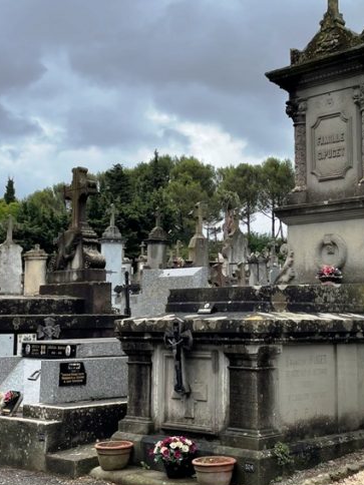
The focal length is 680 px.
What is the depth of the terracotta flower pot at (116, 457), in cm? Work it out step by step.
Endpoints: (94, 449), (133, 449)
Actual span ≈ 37.8 cm
Span in pixels = 133 - 94 = 39 px
Depth = focal length * actual span / span in pixels = 680 * 37.8 / 39 = 659.1 cm
